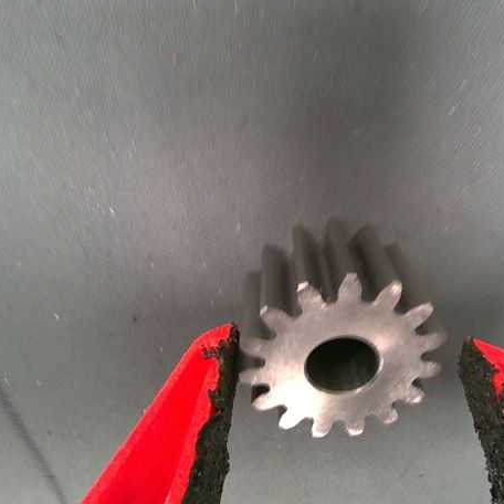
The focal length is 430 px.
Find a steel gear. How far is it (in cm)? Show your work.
Position in the image: (361, 318)
Edge pixels: (243, 319), (444, 341)
Span in pixels = √((444 − 243)² + (341 − 319)²) = 202 px
Actual span ≈ 4.0 cm
Distance = focal length × actual span ÷ span in pixels = 430 × 4.0 ÷ 202 = 8.5 cm
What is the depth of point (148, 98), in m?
0.082
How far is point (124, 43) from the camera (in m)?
0.078
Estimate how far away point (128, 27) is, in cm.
7.7
